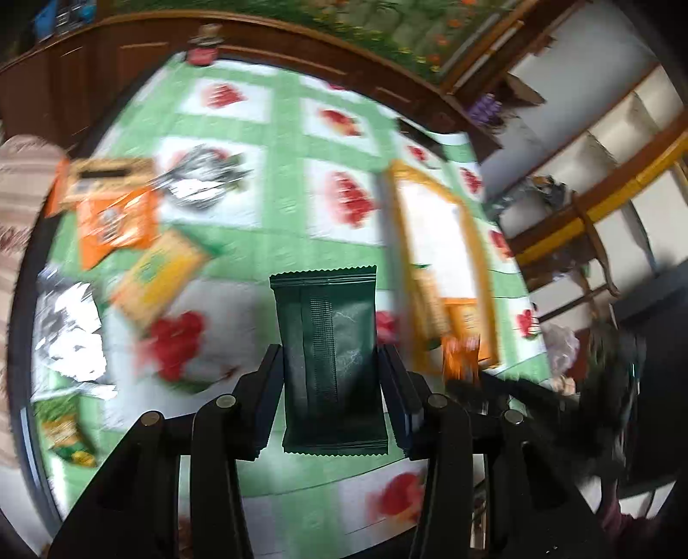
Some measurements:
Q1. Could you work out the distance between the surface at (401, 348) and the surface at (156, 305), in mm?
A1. It's about 242 mm.

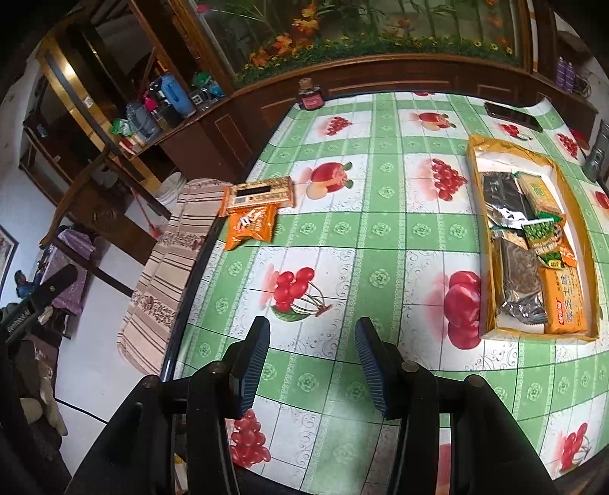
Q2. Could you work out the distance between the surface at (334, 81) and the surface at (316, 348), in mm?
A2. It's about 1270 mm.

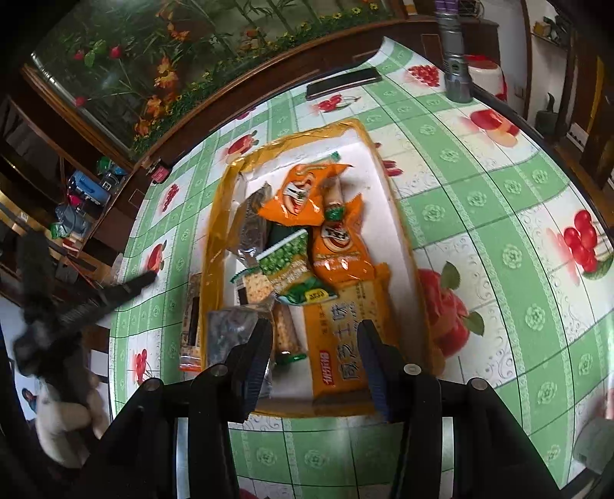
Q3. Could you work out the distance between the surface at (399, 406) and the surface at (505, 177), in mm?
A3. It's about 254 mm.

